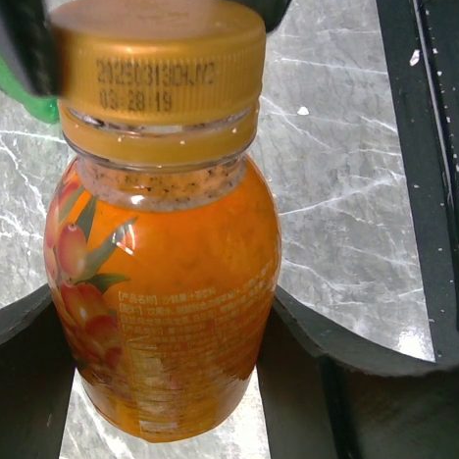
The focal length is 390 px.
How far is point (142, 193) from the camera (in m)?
0.07
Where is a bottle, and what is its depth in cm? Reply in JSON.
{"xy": [162, 239], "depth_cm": 7.5}
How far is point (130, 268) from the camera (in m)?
0.08
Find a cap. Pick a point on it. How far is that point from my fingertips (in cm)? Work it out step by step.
Where the fingertips would meet: at (170, 280), depth ~ 14.9 cm
Cap: at (158, 61), depth ~ 5.7 cm
Forward = object depth - fingertip depth = 5.7 - 14.9 = -9.2 cm
Right of the fingertips ~ 0.2 cm
Down from the fingertips ~ -4.3 cm
Total distance = sqrt(forward**2 + right**2 + down**2) = sqrt((-9.2)**2 + 0.2**2 + (-4.3)**2) = 10.2 cm
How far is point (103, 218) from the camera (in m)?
0.08
